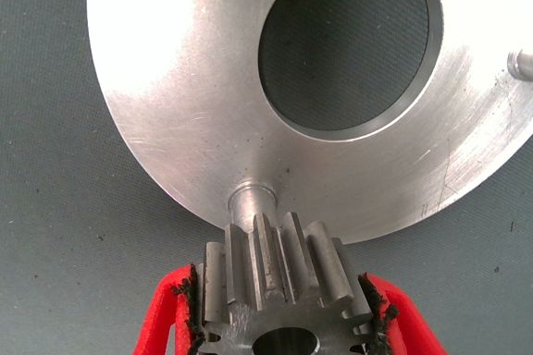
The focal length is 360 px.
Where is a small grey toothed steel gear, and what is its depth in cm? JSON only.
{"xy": [287, 315], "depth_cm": 7.5}
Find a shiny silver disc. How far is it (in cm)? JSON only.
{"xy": [176, 33], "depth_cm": 8.9}
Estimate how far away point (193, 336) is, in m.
0.076
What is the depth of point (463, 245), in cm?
14.5
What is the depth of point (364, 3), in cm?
9.4
